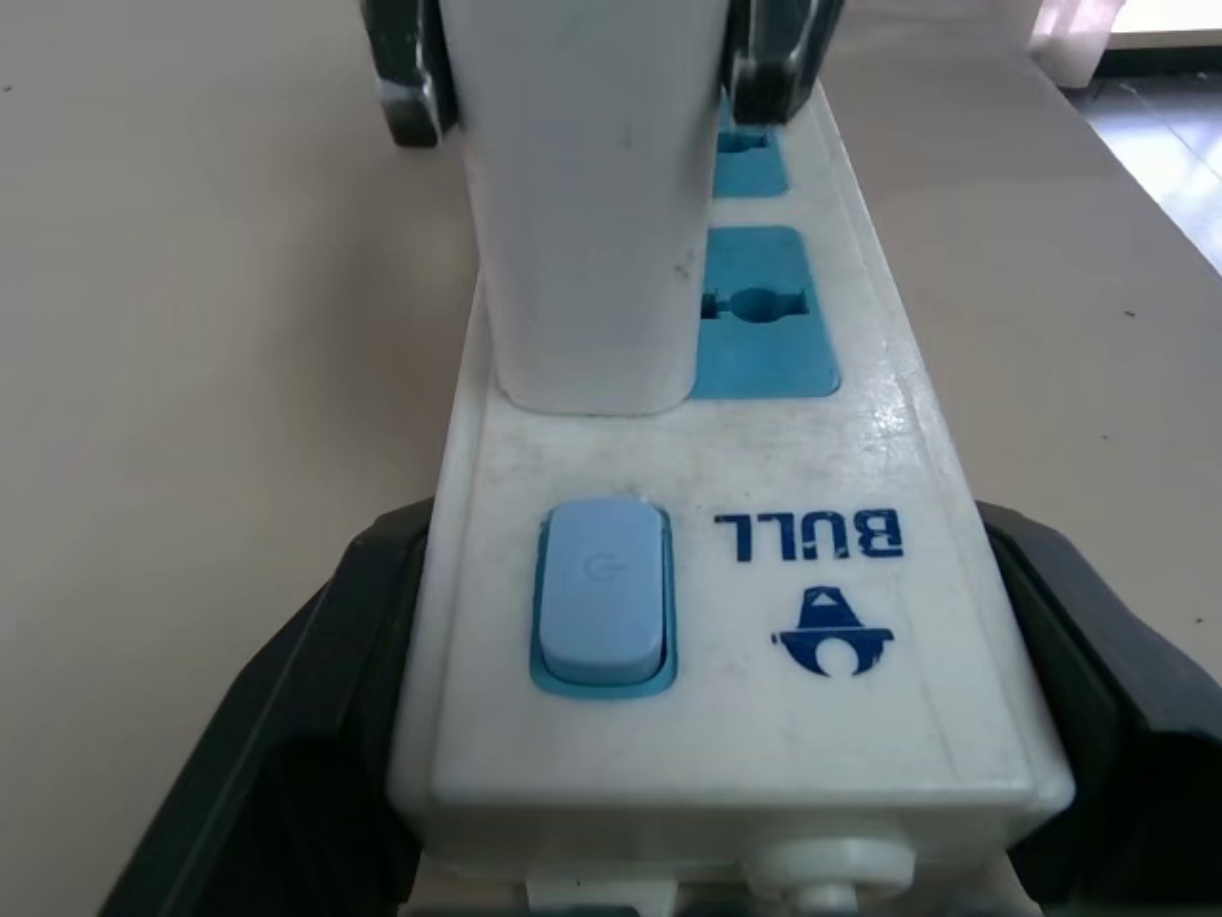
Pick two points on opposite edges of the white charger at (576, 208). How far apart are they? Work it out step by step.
Actual size ≈ 2.2 cm
Edge pixels: (472, 208), (709, 208)
Size in the image = 709 - 472 = 237 px
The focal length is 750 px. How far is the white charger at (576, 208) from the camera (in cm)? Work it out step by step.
Distance from the camera = focal length × actual size / size in the image = 750 × 2.2 / 237 = 7.0 cm
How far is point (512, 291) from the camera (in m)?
0.074
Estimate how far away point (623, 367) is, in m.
0.080
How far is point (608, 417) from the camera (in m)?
0.085
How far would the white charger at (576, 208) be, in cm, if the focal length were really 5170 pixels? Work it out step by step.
Distance from the camera = focal length × actual size / size in the image = 5170 × 2.2 / 237 = 48.0 cm
